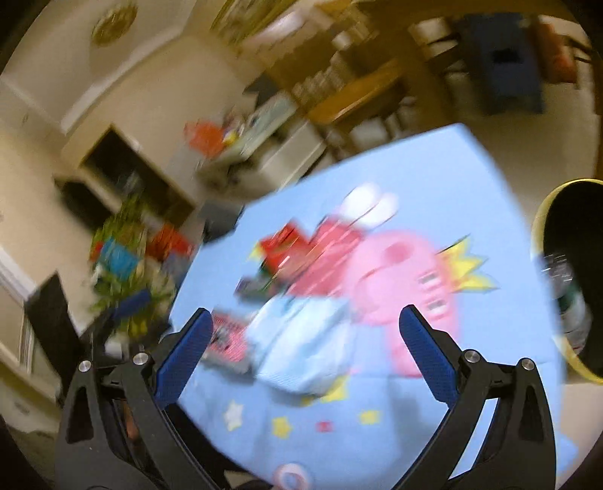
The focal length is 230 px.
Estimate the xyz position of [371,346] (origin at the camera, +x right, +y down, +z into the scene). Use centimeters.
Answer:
(5.8, 9.1, 18.2)

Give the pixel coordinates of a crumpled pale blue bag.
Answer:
(305, 339)

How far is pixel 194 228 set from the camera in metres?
2.509

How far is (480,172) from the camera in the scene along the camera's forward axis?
0.693ft

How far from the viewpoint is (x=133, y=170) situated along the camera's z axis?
2.570 m

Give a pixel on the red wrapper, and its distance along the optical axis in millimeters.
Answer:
(286, 247), 308 millimeters

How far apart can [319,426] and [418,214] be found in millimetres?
239

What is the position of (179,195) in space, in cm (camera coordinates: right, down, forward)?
(-189.9, -70.6, 309.9)

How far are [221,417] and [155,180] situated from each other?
3.525m

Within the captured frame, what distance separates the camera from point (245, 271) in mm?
381

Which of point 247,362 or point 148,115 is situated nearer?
point 247,362

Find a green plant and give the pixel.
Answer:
[135, 290]

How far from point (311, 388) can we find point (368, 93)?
85.5 centimetres

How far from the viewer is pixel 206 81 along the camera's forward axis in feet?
8.757

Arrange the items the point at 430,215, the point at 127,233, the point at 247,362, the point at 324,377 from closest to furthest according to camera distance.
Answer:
the point at 324,377
the point at 247,362
the point at 430,215
the point at 127,233

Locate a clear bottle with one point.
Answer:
[565, 298]

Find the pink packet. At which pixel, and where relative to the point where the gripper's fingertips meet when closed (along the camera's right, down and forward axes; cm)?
[230, 339], offset (-7.9, 6.5, 8.9)

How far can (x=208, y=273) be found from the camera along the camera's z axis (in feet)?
1.536

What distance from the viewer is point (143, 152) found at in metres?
2.443

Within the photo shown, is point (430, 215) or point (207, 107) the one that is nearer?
point (430, 215)

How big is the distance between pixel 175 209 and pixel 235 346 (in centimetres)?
358.2

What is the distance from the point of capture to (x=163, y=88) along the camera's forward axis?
7.594 feet

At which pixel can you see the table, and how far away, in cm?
(433, 170), 25.9 cm
